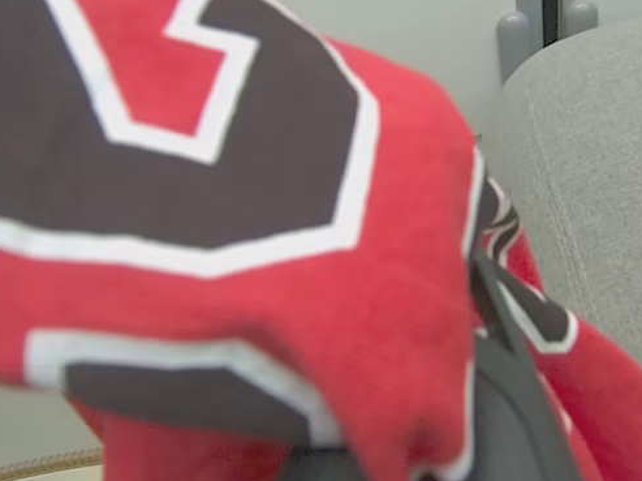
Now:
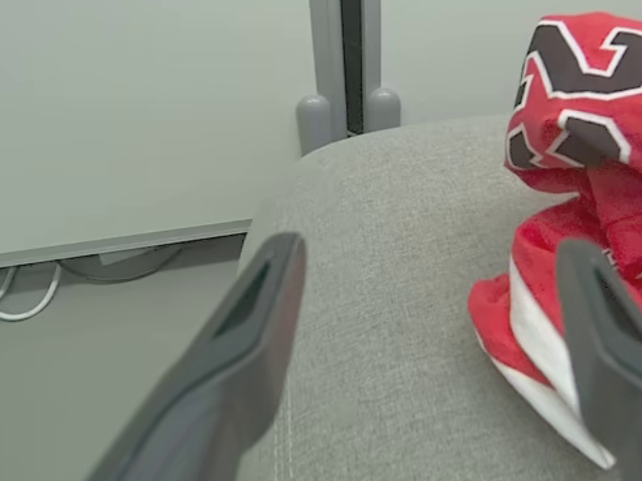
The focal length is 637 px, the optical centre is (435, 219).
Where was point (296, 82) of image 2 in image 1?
[496, 1]
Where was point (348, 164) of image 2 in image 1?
[584, 54]
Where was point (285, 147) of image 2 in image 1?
[487, 64]
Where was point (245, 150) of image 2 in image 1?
[448, 72]
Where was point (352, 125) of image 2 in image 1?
[547, 41]
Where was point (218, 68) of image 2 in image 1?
out of view
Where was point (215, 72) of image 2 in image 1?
out of view
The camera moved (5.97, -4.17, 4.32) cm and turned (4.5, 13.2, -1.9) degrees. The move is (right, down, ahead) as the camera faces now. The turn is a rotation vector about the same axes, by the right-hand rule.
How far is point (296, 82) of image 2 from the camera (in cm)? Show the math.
Match in image 1: (496, 1)
Lens distortion: small
Corrected for the turn = (496, 1) rotated by (-4.5, -13.2, 1.9) degrees = (355, 55)
Parallax in x = 355 - 296 = 59 px
Pixels from centre = 355 - 435 = -80 px
Depth = (focal length * move right - pixels from centre * move ahead) / parallax = (637 * 5.97 - (-80) * 4.32) / 59 = (3802.89 - (-345.6)) / 59 = 4148.49 / 59 = 70.3 cm
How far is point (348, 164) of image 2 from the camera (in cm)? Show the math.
Match in image 1: (584, 54)
Lens distortion: small
Corrected for the turn = (584, 54) rotated by (-4.5, -13.2, 1.9) degrees = (438, 113)
Parallax in x = 438 - 348 = 90 px
Pixels from centre = 438 - 435 = 3 px
Depth = (focal length * move right - pixels from centre * move ahead) / parallax = (637 * 5.97 - 3 * 4.32) / 90 = (3802.89 - 12.96) / 90 = 3789.93 / 90 = 42.1 cm
